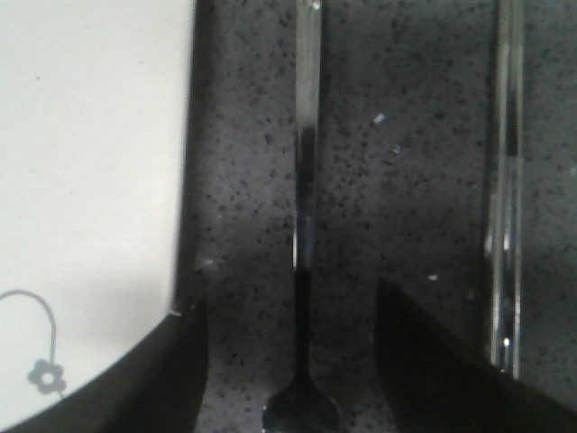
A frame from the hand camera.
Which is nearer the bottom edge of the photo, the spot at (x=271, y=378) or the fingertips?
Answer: the spot at (x=271, y=378)
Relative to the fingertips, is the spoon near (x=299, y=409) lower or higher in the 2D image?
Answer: lower
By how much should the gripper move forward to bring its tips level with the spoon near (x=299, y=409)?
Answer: 1.3 centimetres
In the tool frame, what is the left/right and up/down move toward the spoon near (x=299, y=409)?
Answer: right 0.1 centimetres / down 4.1 centimetres
